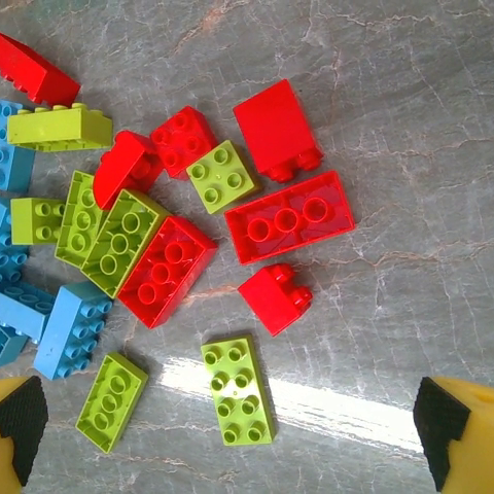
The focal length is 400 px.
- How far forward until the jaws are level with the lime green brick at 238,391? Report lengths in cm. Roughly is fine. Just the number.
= 11
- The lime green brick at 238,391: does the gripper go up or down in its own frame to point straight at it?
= down
